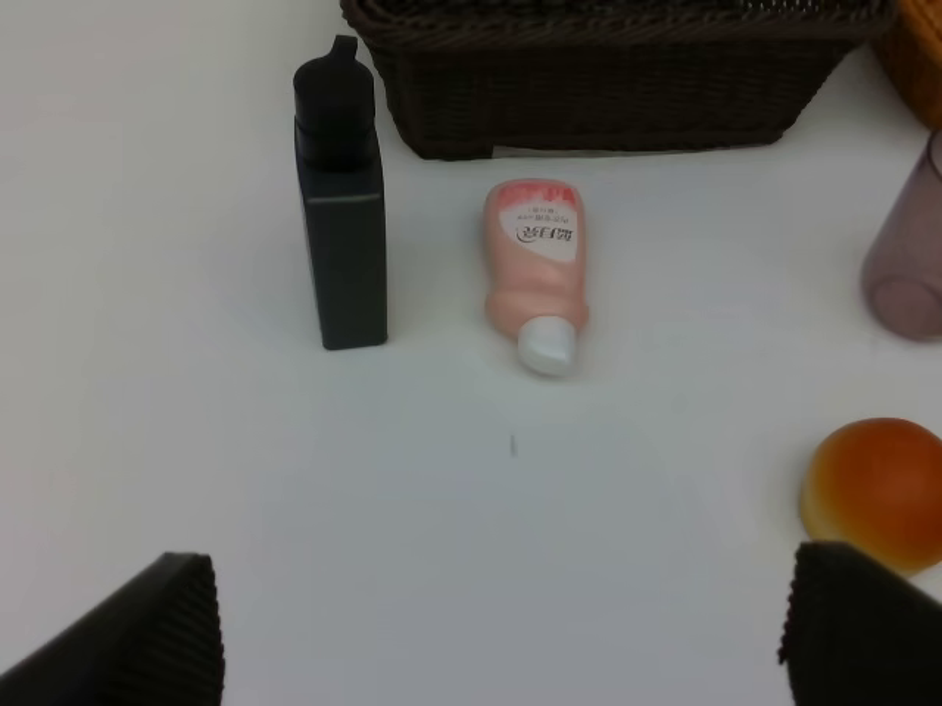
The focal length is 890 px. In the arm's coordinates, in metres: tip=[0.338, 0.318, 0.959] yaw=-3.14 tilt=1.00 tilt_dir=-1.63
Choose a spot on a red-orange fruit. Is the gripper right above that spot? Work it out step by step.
Red-orange fruit: pixel (875, 469)
Going straight down, the gripper lands: below the image
Gap right in the image ≈ 0.178 m
Gap up in the image ≈ 0.123 m
Image right, in the arm's axes = (cos(yaw), sin(yaw)) = (cos(-3.14), sin(-3.14)) = (-1.000, -0.002)
Image up, in the arm's axes = (-sin(yaw), cos(yaw)) = (0.002, -1.000)
Move = gap right · image right + gap up · image up = 0.178 · (-1.000, -0.002) + 0.123 · (0.002, -1.000) = (-0.178, -0.123) m
Target = tip + move = (0.338, 0.318) + (-0.178, -0.123) = (0.160, 0.195) m
Distance to move = √((-0.178)² + (-0.123)²) = 0.216 m
Lined up (within 0.02 m)? 0.216 ≥ 0.02, so no
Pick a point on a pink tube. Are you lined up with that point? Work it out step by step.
Pink tube: pixel (539, 272)
Going straight down, the gripper lands: below the image
Gap right in the image ≈ 0.050 m
Gap up in the image ≈ 0.241 m
Image right, in the arm's axes = (cos(yaw), sin(yaw)) = (cos(-3.14), sin(-3.14)) = (-1.000, -0.002)
Image up, in the arm's axes = (-sin(yaw), cos(yaw)) = (0.002, -1.000)
Move = gap right · image right + gap up · image up = 0.050 · (-1.000, -0.002) + 0.241 · (0.002, -1.000) = (-0.050, -0.241) m
Target = tip + move = (0.338, 0.318) + (-0.050, -0.241) = (0.288, 0.077) m
Distance to move = √((-0.050)² + (-0.241)²) = 0.246 m
Lined up (within 0.02 m)? 0.246 ≥ 0.02, so no
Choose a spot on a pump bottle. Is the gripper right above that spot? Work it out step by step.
Pump bottle: pixel (340, 219)
Going straight down, the gripper lands: below the image
Gap right in the image ≈ -0.044 m
Gap up in the image ≈ 0.215 m
Image right, in the arm's axes = (cos(yaw), sin(yaw)) = (cos(-3.14), sin(-3.14)) = (-1.000, -0.002)
Image up, in the arm's axes = (-sin(yaw), cos(yaw)) = (0.002, -1.000)
Move = gap right · image right + gap up · image up = -0.044 · (-1.000, -0.002) + 0.215 · (0.002, -1.000) = (0.044, -0.215) m
Target = tip + move = (0.338, 0.318) + (0.044, -0.215) = (0.382, 0.103) m
Distance to move = √(0.044² + (-0.215)²) = 0.219 m
Lined up (within 0.02 m)? 0.219 ≥ 0.02, so no
